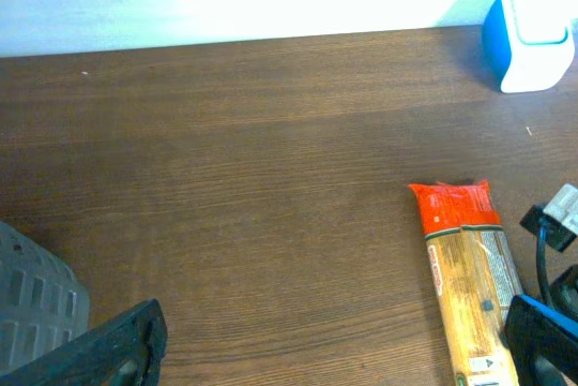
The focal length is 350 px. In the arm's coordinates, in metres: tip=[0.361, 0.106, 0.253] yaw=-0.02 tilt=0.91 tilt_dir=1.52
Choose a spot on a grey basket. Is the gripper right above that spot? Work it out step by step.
Grey basket: pixel (41, 296)
Where the gripper would land: (323, 351)
Error right in the picture ≈ -0.215 m
Error up in the picture ≈ 0.031 m
Picture right, in the arm's axes = (cos(yaw), sin(yaw)) = (cos(-0.02), sin(-0.02)) = (1.000, -0.020)
Picture up, in the arm's axes = (-sin(yaw), cos(yaw)) = (0.020, 1.000)
Move = error right × picture right + error up × picture up = -0.215 × (1.000, -0.020) + 0.031 × (0.020, 1.000) = (-0.214, 0.035) m
Goal = tip + move = (0.361, 0.106) + (-0.214, 0.035) = (0.147, 0.141) m
Length of the move = √((-0.214)² + 0.035²) = 0.217 m
Lined up (within 0.02 m)? 0.217 ≥ 0.02, so no
